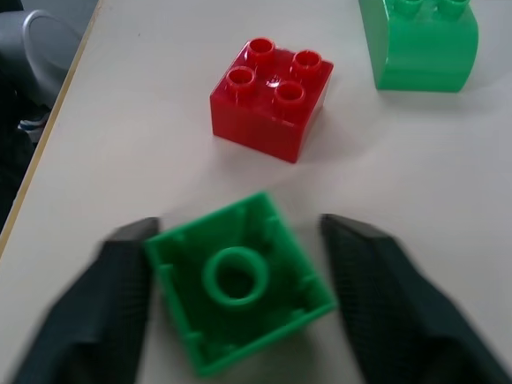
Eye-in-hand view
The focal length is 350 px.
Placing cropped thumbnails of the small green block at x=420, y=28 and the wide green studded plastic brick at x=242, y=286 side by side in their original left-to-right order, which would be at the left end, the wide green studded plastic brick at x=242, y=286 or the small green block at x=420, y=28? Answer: the wide green studded plastic brick
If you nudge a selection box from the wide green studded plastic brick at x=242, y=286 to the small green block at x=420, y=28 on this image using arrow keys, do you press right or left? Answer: right
